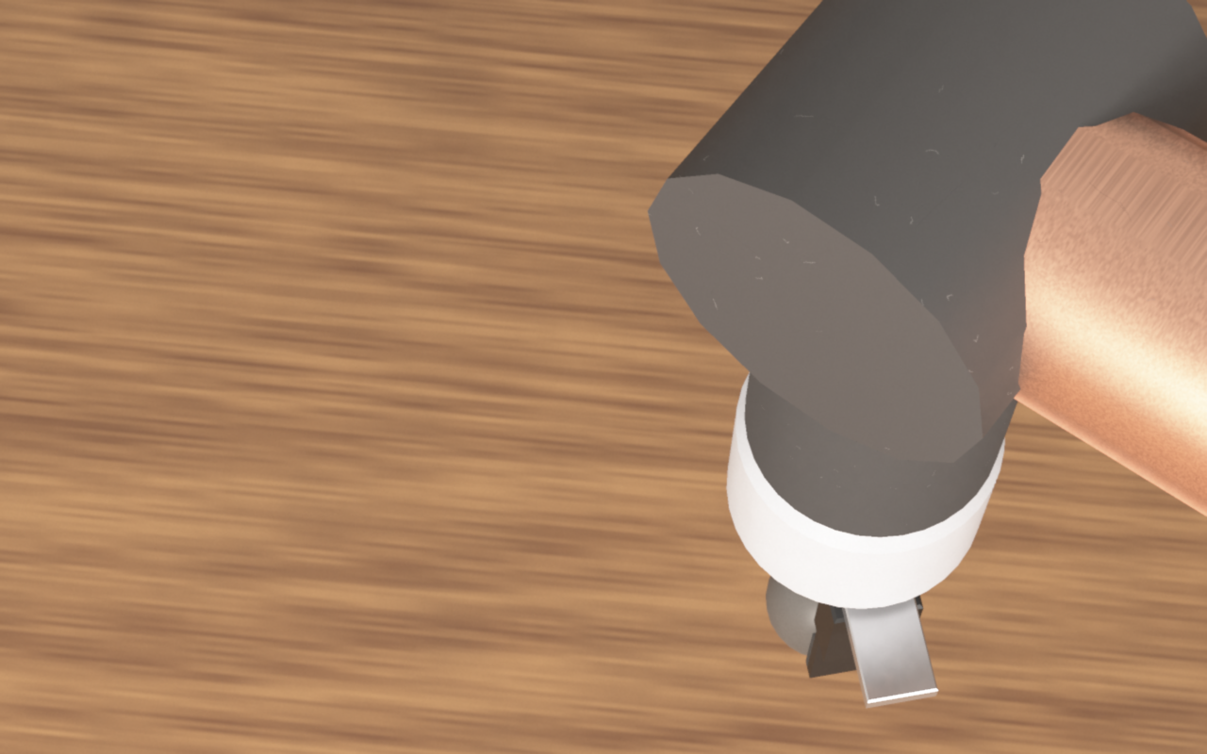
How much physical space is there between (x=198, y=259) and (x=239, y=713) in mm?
194

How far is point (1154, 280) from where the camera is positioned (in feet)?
1.97

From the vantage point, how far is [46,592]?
105.3 cm

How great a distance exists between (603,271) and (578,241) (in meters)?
0.02

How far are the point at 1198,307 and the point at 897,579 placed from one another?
0.21 meters

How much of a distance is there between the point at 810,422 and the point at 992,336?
117mm

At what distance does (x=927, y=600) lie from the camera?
1057 mm

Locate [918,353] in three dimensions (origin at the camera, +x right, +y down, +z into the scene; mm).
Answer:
(70, -5, 614)

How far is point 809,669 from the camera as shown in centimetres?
89.9

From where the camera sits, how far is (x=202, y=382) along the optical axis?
1093mm

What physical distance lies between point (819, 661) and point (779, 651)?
16.0 cm

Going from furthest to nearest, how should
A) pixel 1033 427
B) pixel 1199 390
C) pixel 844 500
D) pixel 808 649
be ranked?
pixel 1033 427
pixel 808 649
pixel 844 500
pixel 1199 390

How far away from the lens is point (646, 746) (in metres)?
1.03

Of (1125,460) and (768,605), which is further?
(768,605)

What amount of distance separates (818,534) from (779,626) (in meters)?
0.14

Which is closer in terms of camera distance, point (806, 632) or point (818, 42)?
point (818, 42)

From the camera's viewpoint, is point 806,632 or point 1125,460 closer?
point 1125,460

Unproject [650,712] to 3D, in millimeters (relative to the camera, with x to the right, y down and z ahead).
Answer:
(17, 126, 1036)

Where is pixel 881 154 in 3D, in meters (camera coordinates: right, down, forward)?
(0.061, -0.049, 0.603)

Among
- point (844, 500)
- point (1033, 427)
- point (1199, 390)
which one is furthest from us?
point (1033, 427)

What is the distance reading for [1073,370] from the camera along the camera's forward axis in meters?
0.61

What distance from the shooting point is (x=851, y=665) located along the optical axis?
89.9cm

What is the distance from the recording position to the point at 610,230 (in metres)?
1.12
